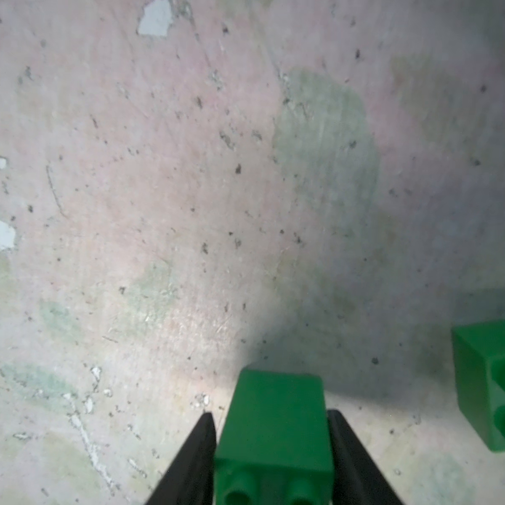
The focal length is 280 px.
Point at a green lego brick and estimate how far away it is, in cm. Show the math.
Pixel: (272, 453)
Endpoints: (221, 437), (329, 437)
Size in the image = 329 - 221 = 108 px
Physical size ≈ 2.9 cm
Depth = focal length · physical size / size in the image = 280 · 2.9 / 108 = 7.5 cm
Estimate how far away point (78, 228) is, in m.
0.106
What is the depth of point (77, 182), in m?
0.102
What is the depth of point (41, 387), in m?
0.123
